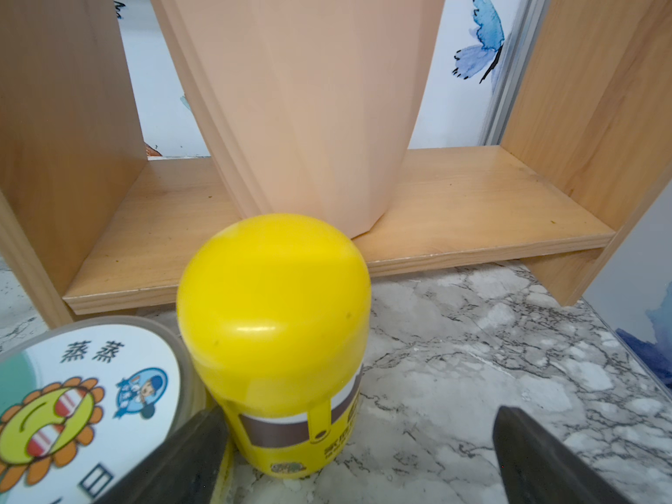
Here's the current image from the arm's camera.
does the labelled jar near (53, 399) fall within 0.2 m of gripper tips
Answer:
yes
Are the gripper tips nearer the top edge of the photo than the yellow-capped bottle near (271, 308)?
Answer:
no
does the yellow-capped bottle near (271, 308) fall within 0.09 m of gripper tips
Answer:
yes
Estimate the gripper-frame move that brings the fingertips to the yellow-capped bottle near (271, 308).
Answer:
left by 0.026 m, then up by 0.034 m, then forward by 0.013 m
